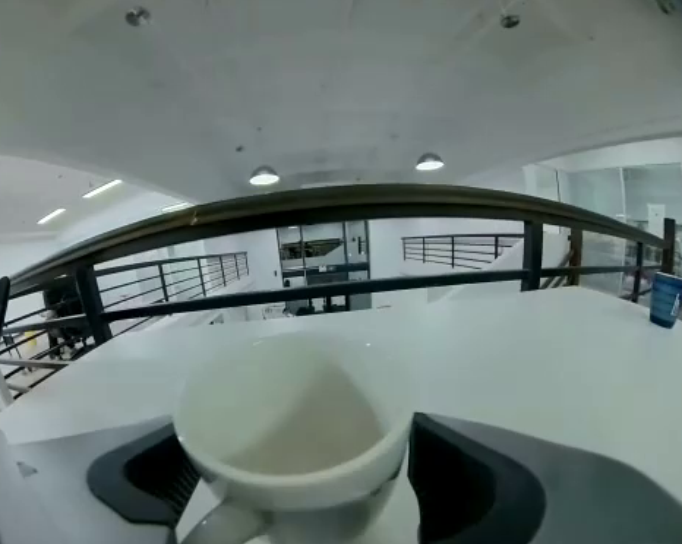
How much more remote from the camera is the spot at (369, 113) than the spot at (169, 145)? Use mm. No need to be exact.
=> 1516 mm
Is it the spot at (378, 215) or the spot at (436, 163) that's farther from the camera?
=> the spot at (436, 163)
What distance is the spot at (126, 233) from the camera at? Use mm. No need to be exact.
=> 414 mm
is the spot at (208, 209) closer than 800 mm to the camera
=> yes
Range to the spot at (267, 201)? Use mm. No need to be exact.
=> 473 mm
How distant is the spot at (208, 209) from the spot at (126, 233)? Use mm. No need to be exact.
=> 243 mm
I want to know how far the spot at (267, 201) is from the spot at (378, 215). Use mm. No need to be exact.
=> 257 mm
